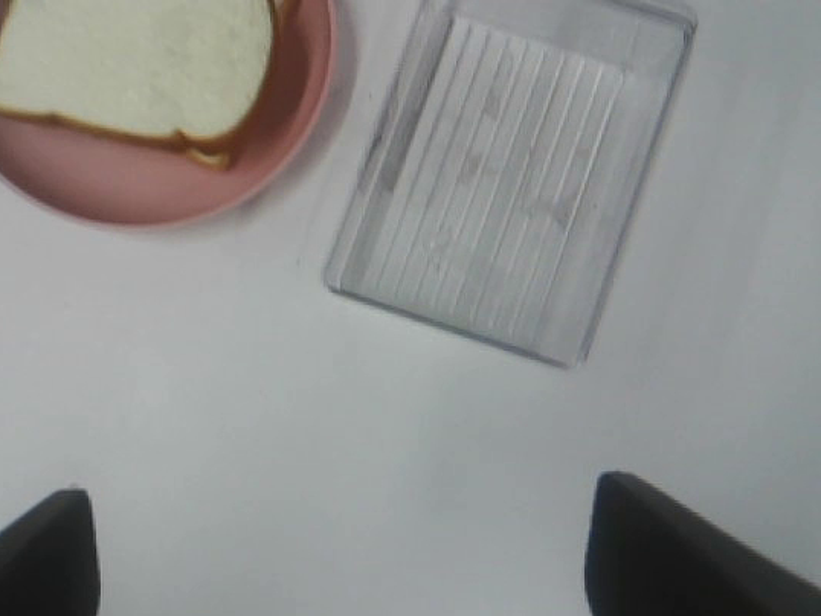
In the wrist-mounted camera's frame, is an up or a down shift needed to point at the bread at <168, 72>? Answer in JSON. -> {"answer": "up"}
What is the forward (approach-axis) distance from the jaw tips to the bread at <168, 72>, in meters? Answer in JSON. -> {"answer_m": 0.297}
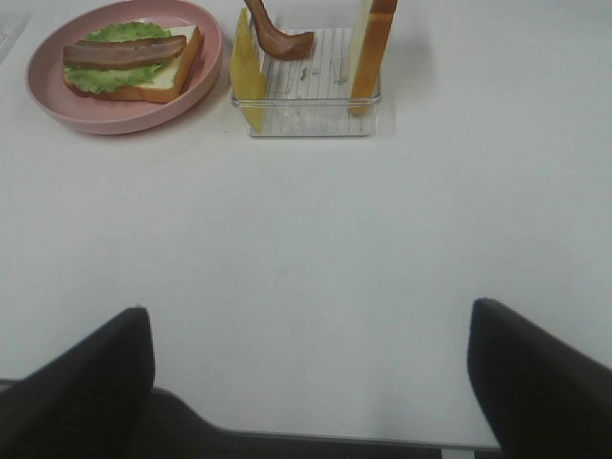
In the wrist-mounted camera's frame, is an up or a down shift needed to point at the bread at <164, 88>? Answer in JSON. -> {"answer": "up"}
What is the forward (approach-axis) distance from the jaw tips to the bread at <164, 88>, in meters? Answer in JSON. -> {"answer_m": 0.381}
